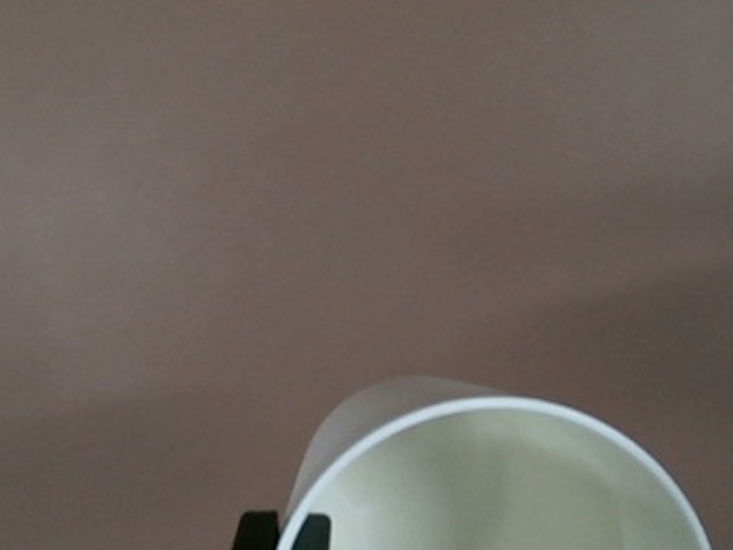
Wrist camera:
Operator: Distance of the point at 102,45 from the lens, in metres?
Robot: 0.404 metres
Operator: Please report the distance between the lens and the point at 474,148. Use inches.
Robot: 16.2 inches
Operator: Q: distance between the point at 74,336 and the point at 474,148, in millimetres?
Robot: 226 millimetres
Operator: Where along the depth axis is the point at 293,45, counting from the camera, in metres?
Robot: 0.405 metres
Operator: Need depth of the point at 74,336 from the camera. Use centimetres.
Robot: 41.6 centimetres
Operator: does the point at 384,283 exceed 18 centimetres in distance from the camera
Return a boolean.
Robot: true
